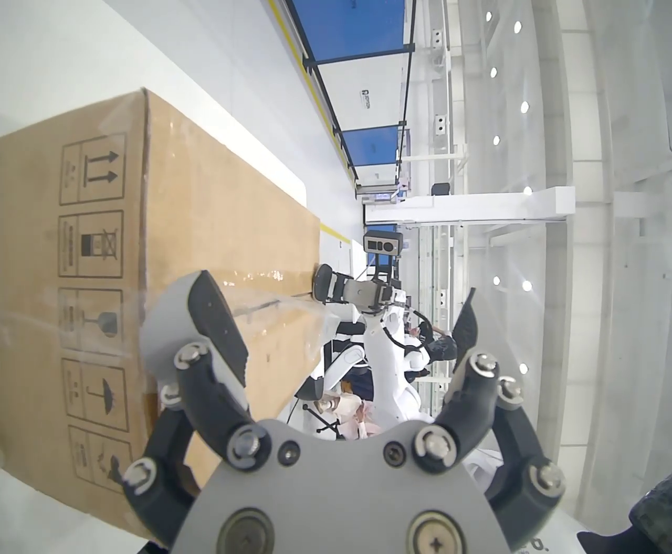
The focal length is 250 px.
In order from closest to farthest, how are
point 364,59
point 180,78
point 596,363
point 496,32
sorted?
point 180,78 → point 364,59 → point 596,363 → point 496,32

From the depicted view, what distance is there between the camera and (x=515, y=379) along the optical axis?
0.08 metres

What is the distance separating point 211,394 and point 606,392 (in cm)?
599.2

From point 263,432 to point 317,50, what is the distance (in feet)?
10.95

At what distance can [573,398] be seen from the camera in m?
4.08

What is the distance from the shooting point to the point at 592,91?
3630 millimetres

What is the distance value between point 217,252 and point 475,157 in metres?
7.01

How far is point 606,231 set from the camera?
385.7cm

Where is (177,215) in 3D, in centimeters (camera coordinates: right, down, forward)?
(-8.9, -3.3, 13.1)

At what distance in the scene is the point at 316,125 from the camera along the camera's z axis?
3095 millimetres

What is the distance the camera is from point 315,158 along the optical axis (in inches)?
120.89

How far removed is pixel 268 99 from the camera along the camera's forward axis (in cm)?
187.4

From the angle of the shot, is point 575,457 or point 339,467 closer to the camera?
point 339,467

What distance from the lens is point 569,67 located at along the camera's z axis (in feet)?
12.03

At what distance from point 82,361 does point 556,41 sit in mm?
6603

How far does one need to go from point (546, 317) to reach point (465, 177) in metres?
3.50

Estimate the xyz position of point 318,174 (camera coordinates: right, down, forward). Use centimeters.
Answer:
(-31.7, -133.7, 325.4)

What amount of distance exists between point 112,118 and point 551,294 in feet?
20.08

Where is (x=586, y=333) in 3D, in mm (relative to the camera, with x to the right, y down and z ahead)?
(4101, 953, 3989)

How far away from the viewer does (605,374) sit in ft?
12.46

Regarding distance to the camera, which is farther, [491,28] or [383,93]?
[491,28]

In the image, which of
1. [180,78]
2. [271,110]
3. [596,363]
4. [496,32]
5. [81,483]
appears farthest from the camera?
[496,32]
